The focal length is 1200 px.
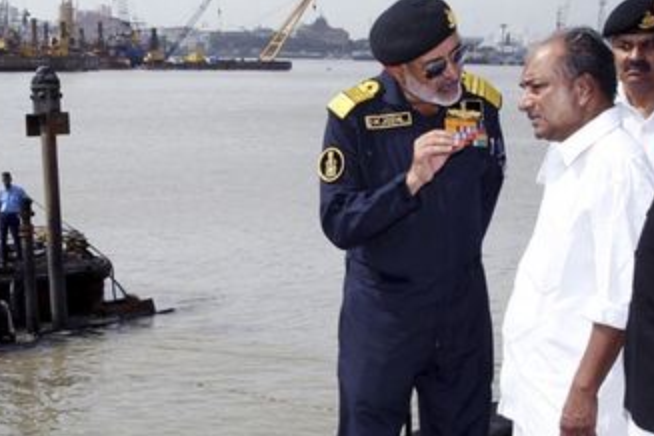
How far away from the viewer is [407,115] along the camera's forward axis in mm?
3559

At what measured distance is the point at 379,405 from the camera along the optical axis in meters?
3.49

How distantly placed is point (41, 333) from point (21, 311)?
65 cm

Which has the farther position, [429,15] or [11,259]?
[11,259]

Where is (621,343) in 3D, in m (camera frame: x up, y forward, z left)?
(-0.30, 2.97, -0.71)

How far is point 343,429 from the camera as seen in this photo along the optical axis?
3.57m

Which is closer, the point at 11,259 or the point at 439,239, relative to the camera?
the point at 439,239

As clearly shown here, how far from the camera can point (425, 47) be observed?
349 cm

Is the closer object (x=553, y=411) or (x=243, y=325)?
(x=553, y=411)

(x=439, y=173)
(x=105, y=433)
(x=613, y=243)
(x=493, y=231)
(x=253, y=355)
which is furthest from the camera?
(x=493, y=231)

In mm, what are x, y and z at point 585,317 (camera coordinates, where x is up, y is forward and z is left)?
(-251, 3085, -645)

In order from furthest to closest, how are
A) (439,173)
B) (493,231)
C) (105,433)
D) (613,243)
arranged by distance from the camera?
(493,231) > (105,433) > (439,173) > (613,243)

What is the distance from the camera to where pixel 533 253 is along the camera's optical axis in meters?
3.20

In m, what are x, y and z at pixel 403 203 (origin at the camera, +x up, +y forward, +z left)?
(0.04, 3.33, -0.21)

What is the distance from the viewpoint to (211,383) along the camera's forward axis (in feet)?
50.9

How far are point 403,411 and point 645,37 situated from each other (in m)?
1.69

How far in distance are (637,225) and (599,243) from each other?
4.2 inches

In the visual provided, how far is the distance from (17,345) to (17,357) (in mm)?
527

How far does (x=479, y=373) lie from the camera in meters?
3.64

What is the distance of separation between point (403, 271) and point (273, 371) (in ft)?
42.8

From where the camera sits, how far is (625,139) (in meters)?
3.13

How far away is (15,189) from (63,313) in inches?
94.4

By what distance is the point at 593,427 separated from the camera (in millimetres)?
3024
